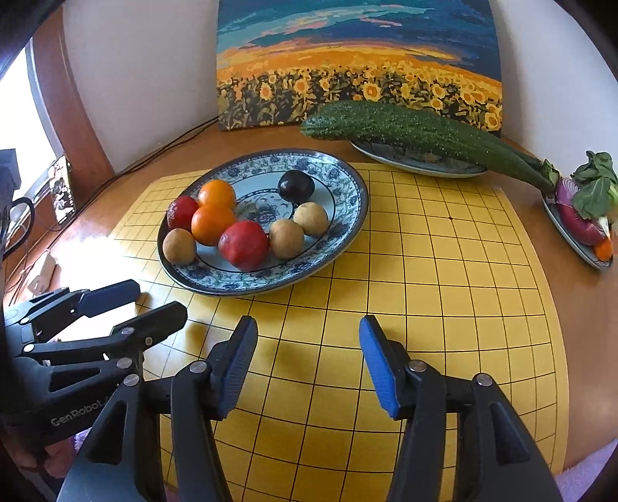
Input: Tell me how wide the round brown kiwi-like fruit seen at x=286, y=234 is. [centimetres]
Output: Maybe 2.1 centimetres.
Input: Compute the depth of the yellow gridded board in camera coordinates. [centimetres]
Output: 14.6 centimetres from the camera.
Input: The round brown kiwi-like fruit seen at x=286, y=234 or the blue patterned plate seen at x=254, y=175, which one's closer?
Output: Closer: the round brown kiwi-like fruit
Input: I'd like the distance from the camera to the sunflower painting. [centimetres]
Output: Roughly 27.9 centimetres from the viewpoint.
